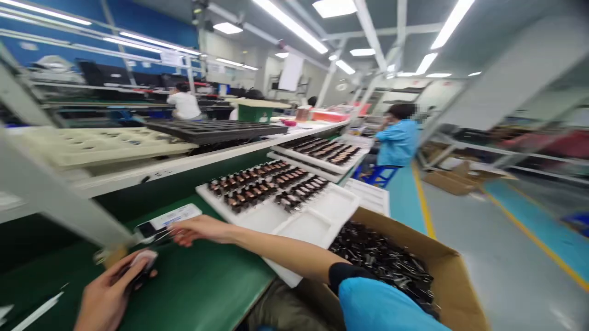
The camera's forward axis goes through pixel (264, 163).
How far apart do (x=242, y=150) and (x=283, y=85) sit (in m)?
1.020

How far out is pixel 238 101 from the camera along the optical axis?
0.768 m

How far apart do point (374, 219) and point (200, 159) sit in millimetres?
789

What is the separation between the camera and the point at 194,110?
2483mm

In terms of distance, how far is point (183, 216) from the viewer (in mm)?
423

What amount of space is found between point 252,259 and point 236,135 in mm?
458

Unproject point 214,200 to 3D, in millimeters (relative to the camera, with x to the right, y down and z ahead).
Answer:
(-167, 164, 485)

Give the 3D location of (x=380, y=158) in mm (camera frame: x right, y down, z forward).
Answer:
(1420, -90, 1741)

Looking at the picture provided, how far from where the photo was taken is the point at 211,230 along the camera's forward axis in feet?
0.991

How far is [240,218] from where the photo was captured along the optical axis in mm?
426

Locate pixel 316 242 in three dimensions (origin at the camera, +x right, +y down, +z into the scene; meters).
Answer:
(0.142, 0.281, 0.388)

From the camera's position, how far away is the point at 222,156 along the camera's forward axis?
475 mm

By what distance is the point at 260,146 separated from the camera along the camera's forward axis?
0.577 meters

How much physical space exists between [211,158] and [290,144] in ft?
1.940

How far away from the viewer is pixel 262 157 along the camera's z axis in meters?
1.262

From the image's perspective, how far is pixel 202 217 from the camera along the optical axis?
0.340 meters
